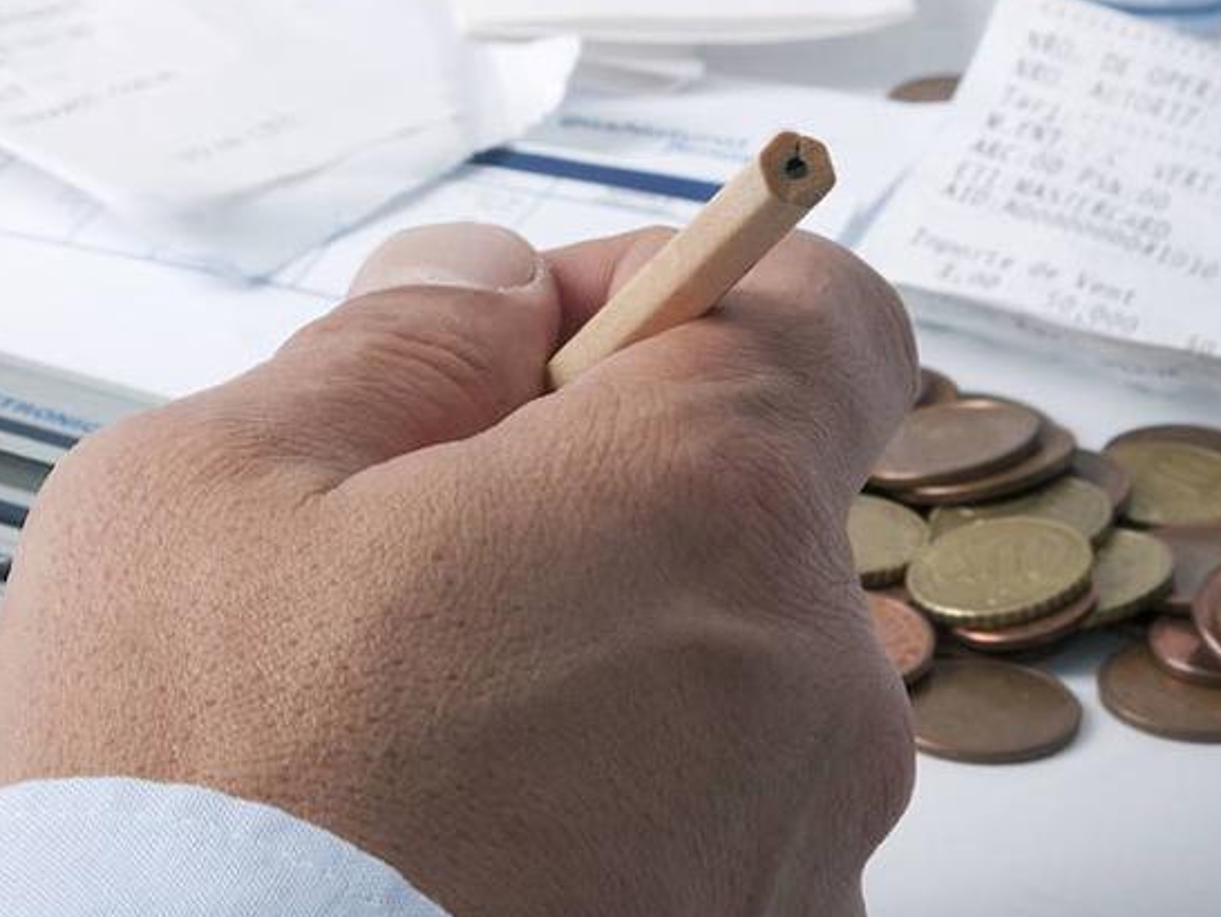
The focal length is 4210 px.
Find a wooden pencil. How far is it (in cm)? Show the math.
Location: (707, 251)
Edges: (546, 385), (824, 148)
Span in pixels = sqrt((824 - 546)^2 + (385 - 148)^2) = 365 px
Actual span ≈ 4.1 cm
Distance = focal length * actual span / span in pixels = 4210 * 4.1 / 365 = 47.3 cm
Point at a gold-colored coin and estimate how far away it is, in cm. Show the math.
Location: (1000, 573)
Edges: (904, 587), (1094, 558)
Span in pixels = sqrt((1094 - 904)^2 + (587 - 558)^2) = 192 px
Actual span ≈ 2.7 cm
Distance = focal length * actual span / span in pixels = 4210 * 2.7 / 192 = 59.2 cm
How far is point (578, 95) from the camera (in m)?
0.779
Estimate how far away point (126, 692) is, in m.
0.454
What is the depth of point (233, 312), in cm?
69.9
